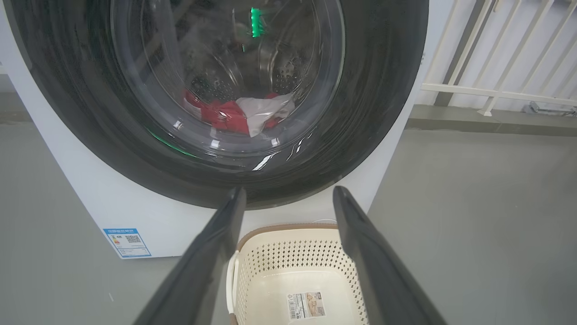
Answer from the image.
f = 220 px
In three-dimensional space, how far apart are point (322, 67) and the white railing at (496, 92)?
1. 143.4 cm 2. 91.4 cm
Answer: 1
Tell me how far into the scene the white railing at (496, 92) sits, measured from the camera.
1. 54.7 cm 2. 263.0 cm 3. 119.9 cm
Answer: 3
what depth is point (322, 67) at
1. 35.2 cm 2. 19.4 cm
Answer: 1
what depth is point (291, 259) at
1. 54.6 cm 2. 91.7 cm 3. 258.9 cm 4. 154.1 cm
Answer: 1
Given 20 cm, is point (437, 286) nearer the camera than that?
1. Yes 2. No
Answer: 2
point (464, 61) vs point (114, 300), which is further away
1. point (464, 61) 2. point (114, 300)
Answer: 1
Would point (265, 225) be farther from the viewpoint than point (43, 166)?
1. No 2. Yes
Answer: 1
